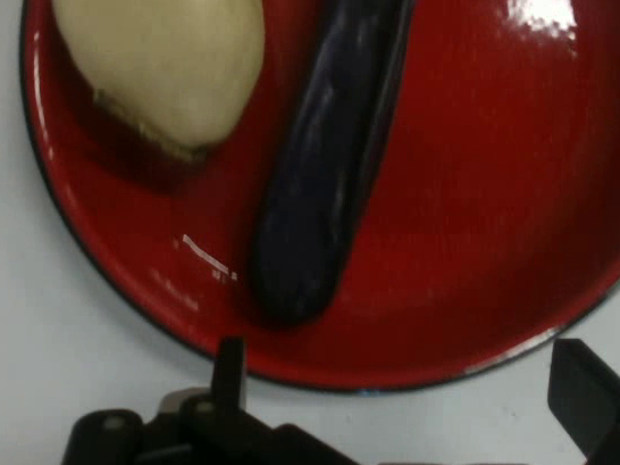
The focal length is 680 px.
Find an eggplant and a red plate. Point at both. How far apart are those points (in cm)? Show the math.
Eggplant: at (331, 155), depth ≈ 24.2 cm
Red plate: at (462, 304), depth ≈ 26.4 cm
Difference across the image ≈ 7.6 cm
Depth difference = 26.4 - 24.2 = 2.2 cm
Total distance = √(difference across the image² + depth difference²) = √(7.6² + 2.2²) = 7.9 cm
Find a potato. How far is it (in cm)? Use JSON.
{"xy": [160, 47], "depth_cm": 22.6}
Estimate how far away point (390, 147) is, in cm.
27.0
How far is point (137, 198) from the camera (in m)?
0.272
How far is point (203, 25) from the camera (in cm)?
22.8
